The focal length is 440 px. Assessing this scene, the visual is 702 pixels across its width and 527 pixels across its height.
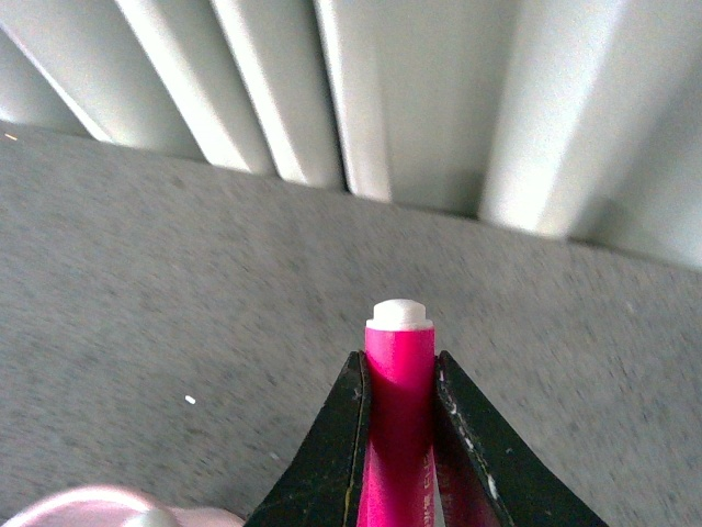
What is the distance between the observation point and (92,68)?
0.319 meters

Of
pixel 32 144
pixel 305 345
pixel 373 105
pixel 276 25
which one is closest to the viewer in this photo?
pixel 276 25

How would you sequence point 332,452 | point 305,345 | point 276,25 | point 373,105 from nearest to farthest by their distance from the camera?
point 332,452
point 276,25
point 373,105
point 305,345

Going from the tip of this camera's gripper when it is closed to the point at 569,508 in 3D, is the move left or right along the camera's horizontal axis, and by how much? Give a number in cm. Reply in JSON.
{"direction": "right", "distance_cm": 2.1}

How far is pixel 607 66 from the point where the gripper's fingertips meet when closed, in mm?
158

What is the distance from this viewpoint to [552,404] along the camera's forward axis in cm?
23.6

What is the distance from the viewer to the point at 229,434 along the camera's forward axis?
0.824 ft

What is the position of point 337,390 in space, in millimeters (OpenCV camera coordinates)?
(-3, 23, 84)

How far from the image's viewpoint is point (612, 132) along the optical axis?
21.4 centimetres

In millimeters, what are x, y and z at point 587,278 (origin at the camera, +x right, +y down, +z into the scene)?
(146, 6, 270)

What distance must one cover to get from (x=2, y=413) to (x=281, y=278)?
0.636 ft

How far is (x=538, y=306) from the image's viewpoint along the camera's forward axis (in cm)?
26.5

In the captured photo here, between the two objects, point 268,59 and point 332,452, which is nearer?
point 332,452

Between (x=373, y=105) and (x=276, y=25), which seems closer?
(x=276, y=25)

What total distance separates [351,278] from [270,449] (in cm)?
11.7

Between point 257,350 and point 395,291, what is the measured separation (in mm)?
96

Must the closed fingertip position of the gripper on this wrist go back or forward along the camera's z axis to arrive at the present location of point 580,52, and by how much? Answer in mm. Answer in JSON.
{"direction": "forward", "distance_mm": 80}

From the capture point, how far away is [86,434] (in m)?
0.260

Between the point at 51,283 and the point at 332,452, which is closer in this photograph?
the point at 332,452

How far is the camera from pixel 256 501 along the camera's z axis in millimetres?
231

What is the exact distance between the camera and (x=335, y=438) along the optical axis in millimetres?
71

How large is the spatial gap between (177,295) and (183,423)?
0.292 feet

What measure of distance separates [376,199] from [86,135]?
0.945 feet

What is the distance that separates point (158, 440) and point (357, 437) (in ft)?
0.744

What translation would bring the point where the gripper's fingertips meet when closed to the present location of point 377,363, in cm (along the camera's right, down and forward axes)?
(-0.2, -0.3, -0.9)

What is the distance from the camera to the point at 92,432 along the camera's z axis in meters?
0.260

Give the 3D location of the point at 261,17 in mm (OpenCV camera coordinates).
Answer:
(-45, -125, 215)
